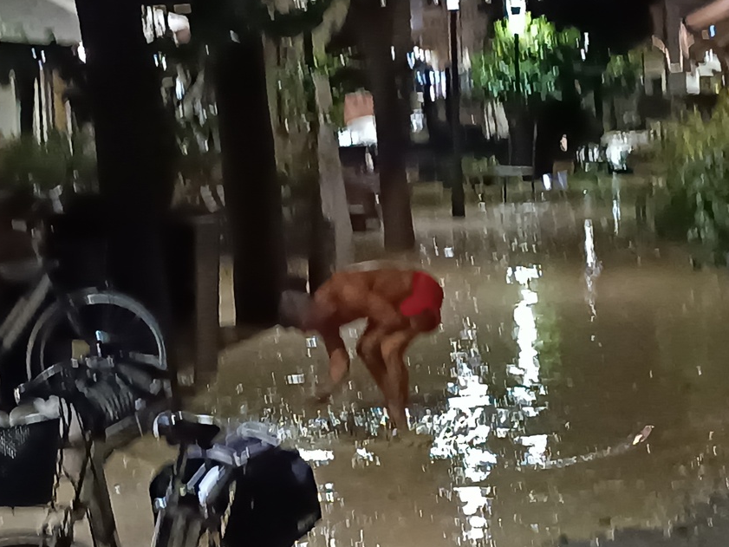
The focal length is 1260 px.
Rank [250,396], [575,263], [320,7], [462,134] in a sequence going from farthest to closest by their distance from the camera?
[462,134], [575,263], [320,7], [250,396]

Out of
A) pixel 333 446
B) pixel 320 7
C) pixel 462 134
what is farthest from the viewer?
pixel 462 134

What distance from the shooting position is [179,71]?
38.0 ft

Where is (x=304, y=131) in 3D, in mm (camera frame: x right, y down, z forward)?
(-646, -1532, 13608)

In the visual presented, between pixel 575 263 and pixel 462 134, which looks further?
pixel 462 134

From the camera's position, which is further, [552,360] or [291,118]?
[291,118]

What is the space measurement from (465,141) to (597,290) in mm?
20373

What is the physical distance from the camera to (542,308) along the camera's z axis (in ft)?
38.4

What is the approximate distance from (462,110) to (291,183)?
65.9 ft

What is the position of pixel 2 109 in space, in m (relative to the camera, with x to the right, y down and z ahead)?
(-5.04, -2.28, 17.49)

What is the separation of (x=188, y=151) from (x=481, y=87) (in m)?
21.7

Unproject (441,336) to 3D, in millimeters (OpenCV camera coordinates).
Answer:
(646, 530, 10543)

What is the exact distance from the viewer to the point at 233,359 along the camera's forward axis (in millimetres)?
9900

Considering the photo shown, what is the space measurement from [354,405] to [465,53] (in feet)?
104

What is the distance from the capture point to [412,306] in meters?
7.37

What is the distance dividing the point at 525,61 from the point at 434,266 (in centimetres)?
1820

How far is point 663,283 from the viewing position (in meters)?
12.8

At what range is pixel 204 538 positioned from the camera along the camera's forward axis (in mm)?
4028

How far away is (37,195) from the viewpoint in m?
11.6

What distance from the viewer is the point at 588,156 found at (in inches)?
1329

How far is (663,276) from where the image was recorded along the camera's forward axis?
13.3 meters

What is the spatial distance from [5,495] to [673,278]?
10.4m

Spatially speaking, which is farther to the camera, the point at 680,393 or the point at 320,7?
the point at 320,7
